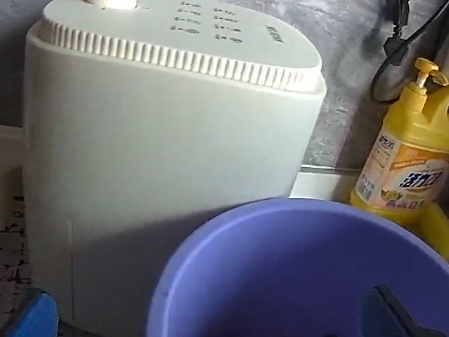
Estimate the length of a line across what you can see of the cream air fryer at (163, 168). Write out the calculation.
Actual size ≈ 16.5 cm
Opposite edges: (26, 136), (277, 196)
Size in pixels = √((277 - 26)² + (196 - 136)²) = 258 px
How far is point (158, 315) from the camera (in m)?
0.175
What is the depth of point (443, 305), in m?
0.220
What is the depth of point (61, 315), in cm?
31.8
